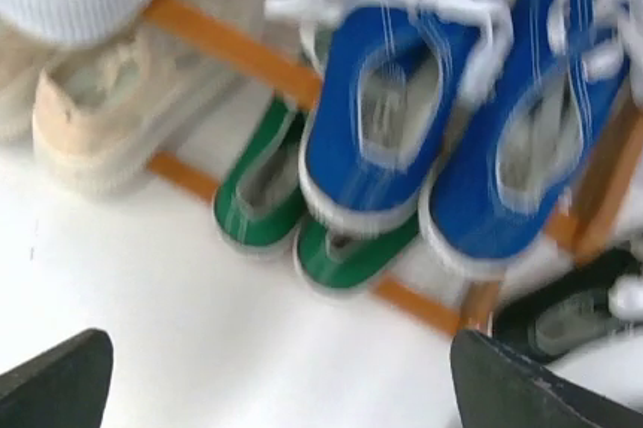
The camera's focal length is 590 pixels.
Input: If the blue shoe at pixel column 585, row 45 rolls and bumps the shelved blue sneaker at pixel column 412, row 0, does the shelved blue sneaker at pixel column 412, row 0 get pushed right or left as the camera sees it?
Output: Left.
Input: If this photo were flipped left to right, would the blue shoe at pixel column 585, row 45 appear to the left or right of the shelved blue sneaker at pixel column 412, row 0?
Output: Left.
